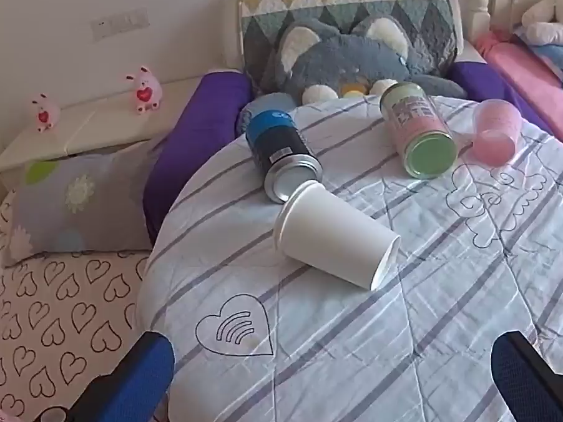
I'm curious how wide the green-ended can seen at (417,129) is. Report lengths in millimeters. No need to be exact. 62
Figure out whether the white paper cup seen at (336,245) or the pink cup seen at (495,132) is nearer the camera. white paper cup
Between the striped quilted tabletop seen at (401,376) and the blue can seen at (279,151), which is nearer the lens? striped quilted tabletop
